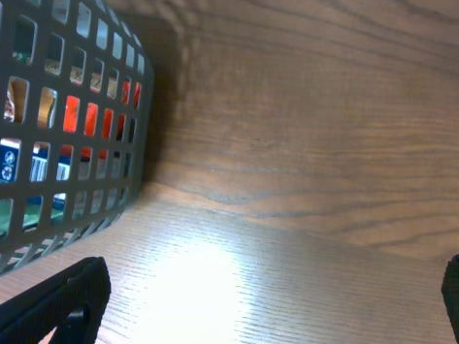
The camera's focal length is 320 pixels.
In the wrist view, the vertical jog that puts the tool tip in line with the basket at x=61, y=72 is 42 mm up.
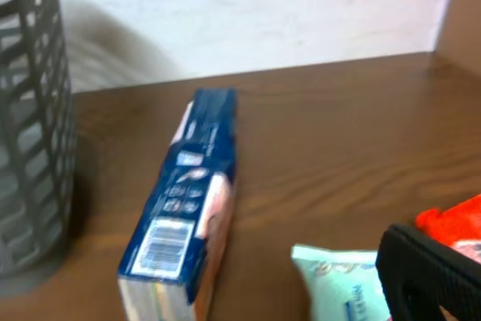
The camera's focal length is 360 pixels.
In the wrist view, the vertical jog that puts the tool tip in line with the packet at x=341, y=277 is 125 mm down.
